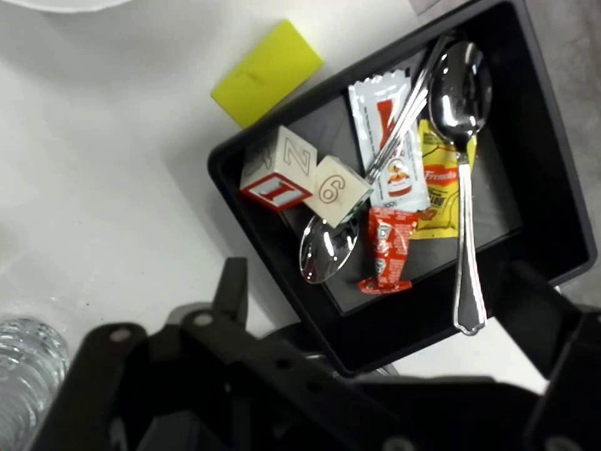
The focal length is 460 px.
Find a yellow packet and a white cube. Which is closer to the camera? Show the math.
Yellow packet: at (439, 157), depth ~ 27.9 cm
White cube: at (278, 173), depth ~ 22.9 cm
Comparison: 22.9 < 27.9
Closer to the camera: white cube
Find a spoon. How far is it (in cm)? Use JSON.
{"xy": [459, 102], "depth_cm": 25.6}
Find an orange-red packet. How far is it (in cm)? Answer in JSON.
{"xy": [392, 223], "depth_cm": 28.7}
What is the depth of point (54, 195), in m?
0.289
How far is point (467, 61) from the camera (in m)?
0.248
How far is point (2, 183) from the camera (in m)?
0.284
